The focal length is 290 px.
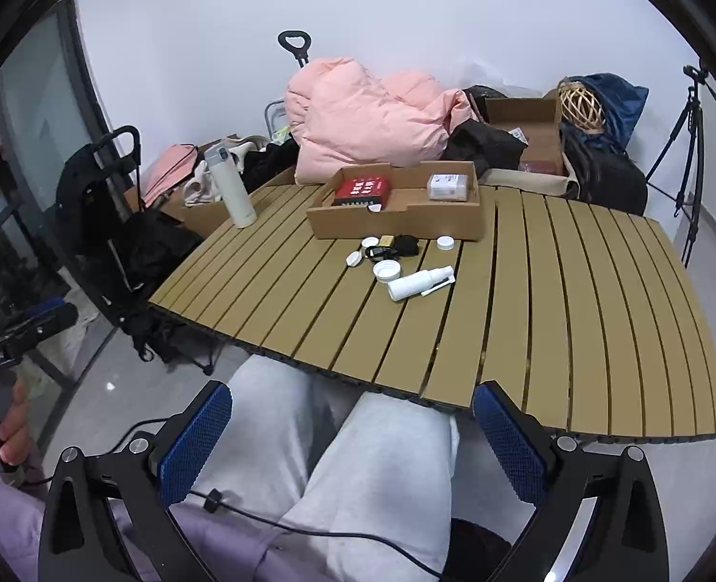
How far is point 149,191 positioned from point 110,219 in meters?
0.522

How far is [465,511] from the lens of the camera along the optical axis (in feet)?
1.706

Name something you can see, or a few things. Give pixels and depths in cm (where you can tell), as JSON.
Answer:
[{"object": "white flask", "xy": [230, 187], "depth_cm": 62.1}, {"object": "cable", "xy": [312, 533]}, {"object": "white spray bottle", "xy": [420, 282], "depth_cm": 39.2}, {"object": "red box", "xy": [361, 187], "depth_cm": 62.1}, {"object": "pink padded jacket", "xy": [372, 119], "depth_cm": 61.4}, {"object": "slatted table", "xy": [571, 308], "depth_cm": 32.7}]

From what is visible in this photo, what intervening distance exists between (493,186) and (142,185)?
1743 millimetres

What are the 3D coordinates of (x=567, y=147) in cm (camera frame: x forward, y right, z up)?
(60.5, 60.7, 41.9)

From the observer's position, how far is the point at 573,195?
1.743ft

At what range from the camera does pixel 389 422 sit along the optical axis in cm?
28.5

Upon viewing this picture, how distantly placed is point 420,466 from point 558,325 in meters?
0.249

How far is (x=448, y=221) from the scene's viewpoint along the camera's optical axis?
0.456 m

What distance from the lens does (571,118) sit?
65.9 cm

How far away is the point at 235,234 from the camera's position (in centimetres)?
68.2

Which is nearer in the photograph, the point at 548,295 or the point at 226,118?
the point at 548,295

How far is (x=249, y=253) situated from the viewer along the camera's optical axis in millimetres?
596

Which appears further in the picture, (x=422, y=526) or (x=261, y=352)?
(x=261, y=352)

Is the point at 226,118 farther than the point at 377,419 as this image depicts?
Yes

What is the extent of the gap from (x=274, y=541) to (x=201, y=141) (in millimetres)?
1883

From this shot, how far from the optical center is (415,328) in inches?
14.44

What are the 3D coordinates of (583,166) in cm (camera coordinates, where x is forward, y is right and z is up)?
(49.6, 54.0, 30.1)
